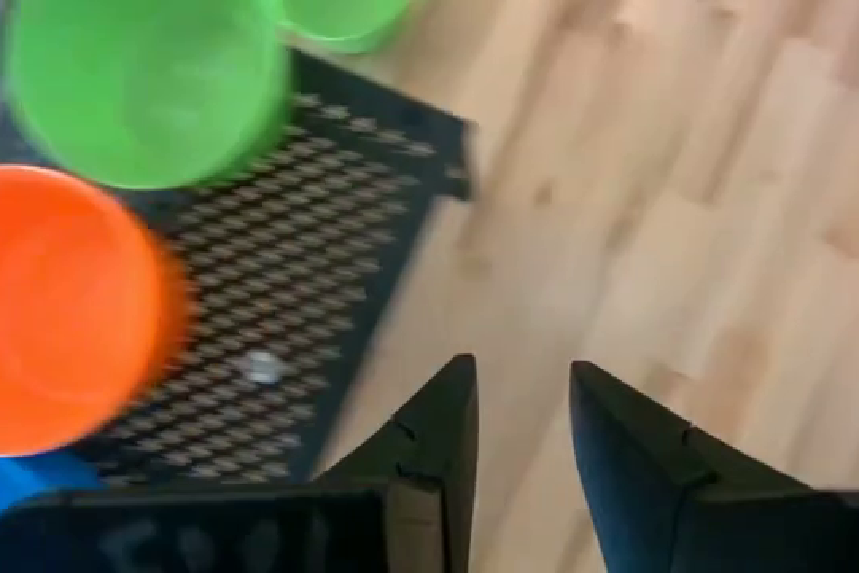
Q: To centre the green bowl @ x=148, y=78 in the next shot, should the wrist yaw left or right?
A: Left.
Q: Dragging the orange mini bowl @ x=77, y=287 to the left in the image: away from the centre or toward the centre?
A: Away from the centre.
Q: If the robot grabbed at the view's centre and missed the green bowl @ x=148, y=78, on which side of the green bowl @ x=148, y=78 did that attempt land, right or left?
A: Right.
